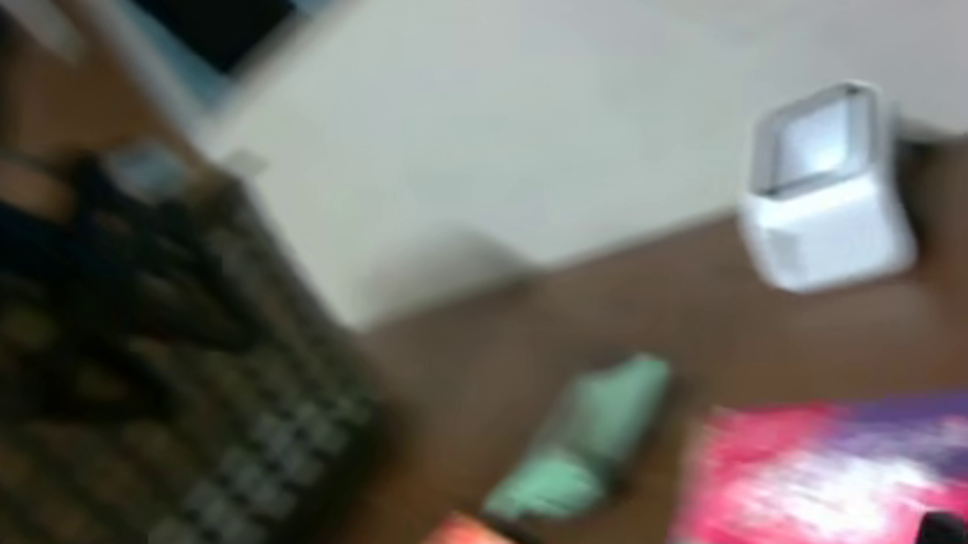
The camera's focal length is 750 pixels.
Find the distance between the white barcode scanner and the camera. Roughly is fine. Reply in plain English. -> 459 millimeters or so.
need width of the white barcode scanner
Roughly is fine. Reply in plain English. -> Approximately 93 millimeters.
